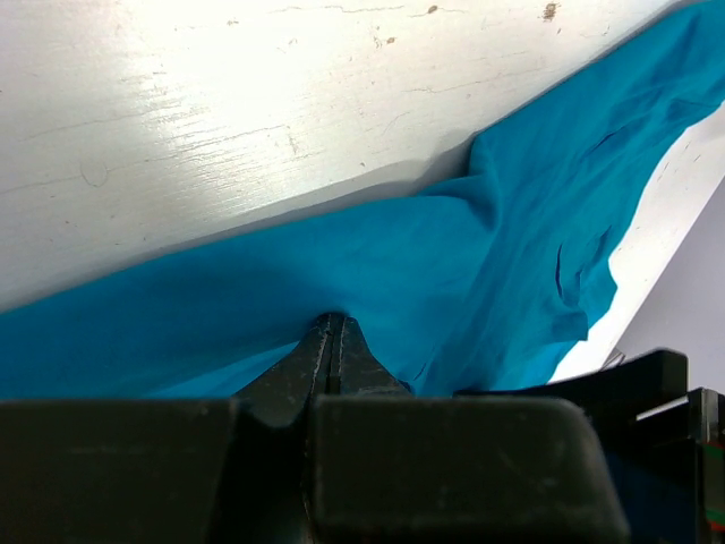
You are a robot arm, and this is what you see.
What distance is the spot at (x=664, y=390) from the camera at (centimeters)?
18.0
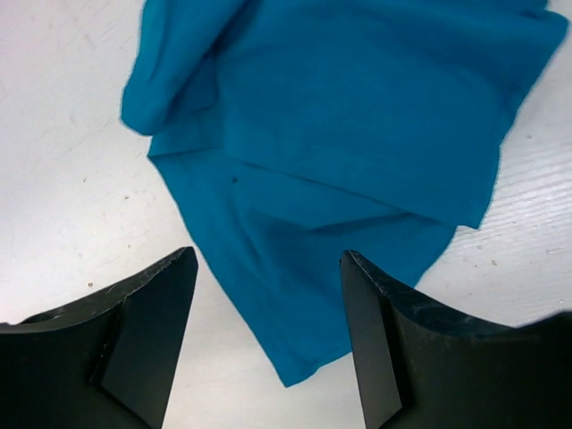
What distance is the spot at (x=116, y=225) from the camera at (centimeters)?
30.4
